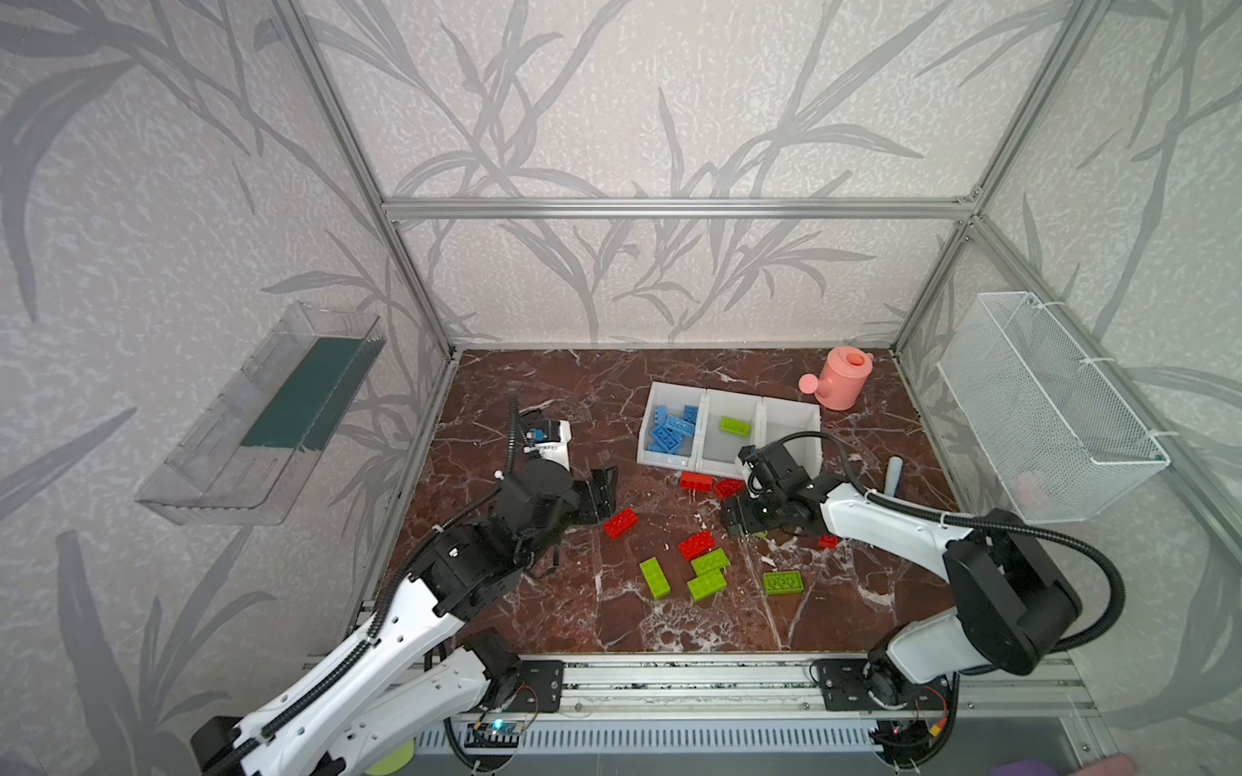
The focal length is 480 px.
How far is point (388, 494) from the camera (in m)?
1.015
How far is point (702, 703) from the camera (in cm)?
73.7
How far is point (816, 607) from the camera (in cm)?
83.4
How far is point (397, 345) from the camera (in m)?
1.061
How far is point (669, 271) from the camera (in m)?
1.108
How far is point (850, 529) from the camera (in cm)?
60.2
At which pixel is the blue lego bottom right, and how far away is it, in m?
(667, 438), 0.995 m
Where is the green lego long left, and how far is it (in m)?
(652, 570), 0.857 m
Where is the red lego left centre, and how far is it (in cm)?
(618, 526), 90.5 cm
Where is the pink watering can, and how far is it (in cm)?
(840, 385), 104.6 cm
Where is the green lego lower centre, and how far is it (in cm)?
(709, 582), 83.9 cm
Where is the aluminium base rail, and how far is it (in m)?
(597, 690), 0.762 m
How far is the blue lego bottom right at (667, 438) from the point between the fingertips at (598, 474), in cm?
30.1
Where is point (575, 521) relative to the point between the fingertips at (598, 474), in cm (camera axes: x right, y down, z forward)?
-1.7, 4.0, -10.7
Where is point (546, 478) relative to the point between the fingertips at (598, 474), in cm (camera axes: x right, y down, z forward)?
-3.3, -3.3, -20.1
